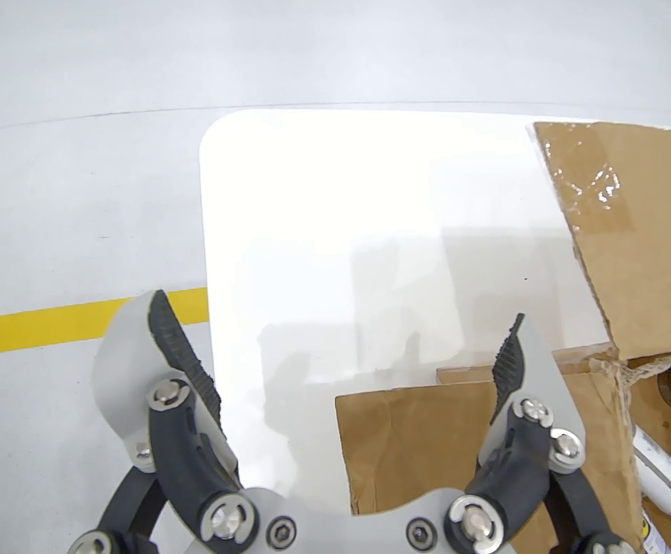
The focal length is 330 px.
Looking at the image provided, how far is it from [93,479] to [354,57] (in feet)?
4.87

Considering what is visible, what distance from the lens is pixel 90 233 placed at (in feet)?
2.98

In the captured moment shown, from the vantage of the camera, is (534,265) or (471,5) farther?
(471,5)

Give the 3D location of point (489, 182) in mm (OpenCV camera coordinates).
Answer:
(157, -97, 336)

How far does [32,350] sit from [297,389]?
930 millimetres

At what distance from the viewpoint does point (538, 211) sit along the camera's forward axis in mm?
335

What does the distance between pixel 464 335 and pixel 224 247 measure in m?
0.21

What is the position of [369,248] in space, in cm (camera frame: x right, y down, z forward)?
(3.0, -2.5, 29.3)

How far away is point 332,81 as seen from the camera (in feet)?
3.79

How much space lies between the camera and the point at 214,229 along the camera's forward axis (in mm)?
277

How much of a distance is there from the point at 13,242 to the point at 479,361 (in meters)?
1.16

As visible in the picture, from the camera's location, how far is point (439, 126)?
34.7 cm

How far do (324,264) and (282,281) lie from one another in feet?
0.12

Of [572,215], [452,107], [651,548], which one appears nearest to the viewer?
[572,215]

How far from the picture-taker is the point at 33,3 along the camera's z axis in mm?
1120

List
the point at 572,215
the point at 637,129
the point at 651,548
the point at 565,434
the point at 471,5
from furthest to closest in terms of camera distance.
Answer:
the point at 471,5 > the point at 651,548 > the point at 637,129 > the point at 572,215 > the point at 565,434

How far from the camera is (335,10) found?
4.166 feet

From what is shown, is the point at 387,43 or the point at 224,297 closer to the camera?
the point at 224,297

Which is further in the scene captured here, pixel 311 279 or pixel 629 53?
pixel 629 53

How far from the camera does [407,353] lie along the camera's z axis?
270 millimetres

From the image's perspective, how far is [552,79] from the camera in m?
1.32

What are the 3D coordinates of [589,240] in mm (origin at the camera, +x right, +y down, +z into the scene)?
(108, -16, 136)

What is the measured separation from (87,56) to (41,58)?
0.15 meters
